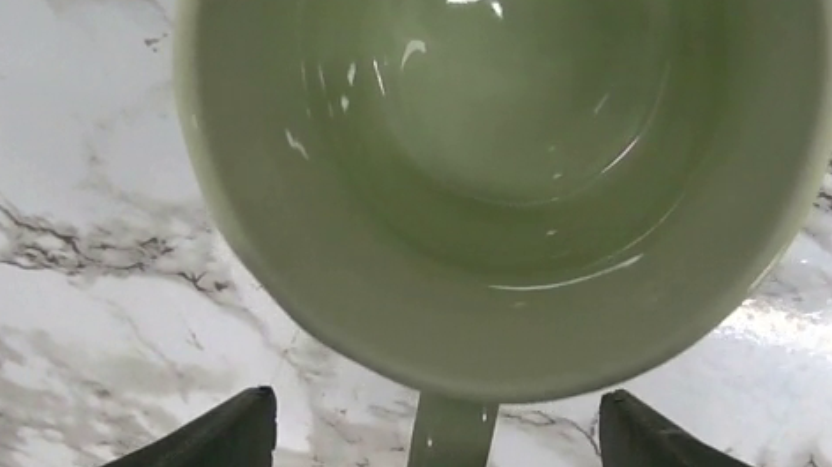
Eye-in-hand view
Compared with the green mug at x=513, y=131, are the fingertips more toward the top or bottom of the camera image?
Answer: The fingertips are closer to the bottom edge than the green mug at x=513, y=131.
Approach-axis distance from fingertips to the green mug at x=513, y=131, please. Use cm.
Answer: 6.5 centimeters from the fingertips.
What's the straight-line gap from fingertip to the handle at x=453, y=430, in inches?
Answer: Something like 1.0 inches.
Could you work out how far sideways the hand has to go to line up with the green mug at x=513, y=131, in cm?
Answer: Estimate: 1.9 centimeters to the right.
